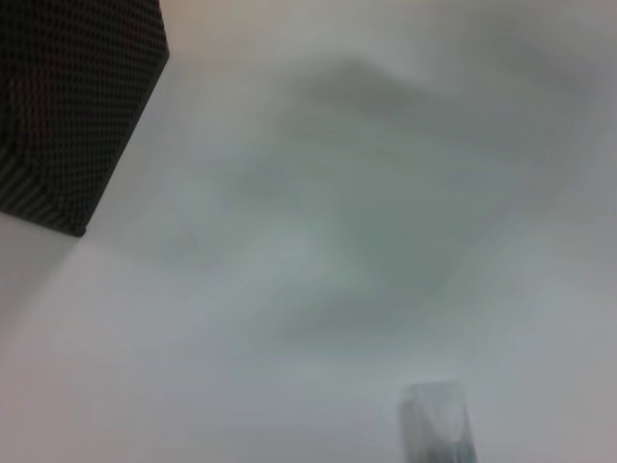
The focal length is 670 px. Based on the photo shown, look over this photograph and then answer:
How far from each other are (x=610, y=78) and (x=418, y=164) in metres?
0.077

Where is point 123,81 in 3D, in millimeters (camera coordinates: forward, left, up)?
(197, 54, 43)

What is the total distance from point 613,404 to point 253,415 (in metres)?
0.106

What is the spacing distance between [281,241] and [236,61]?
6.7 cm

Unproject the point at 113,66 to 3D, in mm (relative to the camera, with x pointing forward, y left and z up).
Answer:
(186, 53, 45)

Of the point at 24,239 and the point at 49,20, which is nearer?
the point at 49,20

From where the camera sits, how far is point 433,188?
0.223 m

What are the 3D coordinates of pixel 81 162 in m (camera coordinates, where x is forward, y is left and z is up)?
(0.188, 0.063, 0.019)

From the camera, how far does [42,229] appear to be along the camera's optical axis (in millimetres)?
210

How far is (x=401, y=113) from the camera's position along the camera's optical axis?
23.1cm

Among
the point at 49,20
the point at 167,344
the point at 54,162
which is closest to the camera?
the point at 49,20

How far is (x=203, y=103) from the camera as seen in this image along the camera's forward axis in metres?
0.228

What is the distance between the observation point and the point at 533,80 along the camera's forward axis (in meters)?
0.239

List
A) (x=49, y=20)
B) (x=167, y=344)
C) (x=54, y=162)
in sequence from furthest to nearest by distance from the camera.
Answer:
1. (x=167, y=344)
2. (x=54, y=162)
3. (x=49, y=20)

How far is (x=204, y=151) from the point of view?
8.73 inches

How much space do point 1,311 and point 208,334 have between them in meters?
0.061

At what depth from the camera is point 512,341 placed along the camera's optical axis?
207 millimetres

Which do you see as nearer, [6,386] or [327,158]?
[6,386]

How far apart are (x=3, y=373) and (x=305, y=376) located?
0.087 m

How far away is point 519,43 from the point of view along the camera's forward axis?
0.244 meters

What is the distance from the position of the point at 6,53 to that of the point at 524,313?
0.159m

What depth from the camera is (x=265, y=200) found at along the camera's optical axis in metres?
0.218

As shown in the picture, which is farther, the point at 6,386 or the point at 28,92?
the point at 6,386
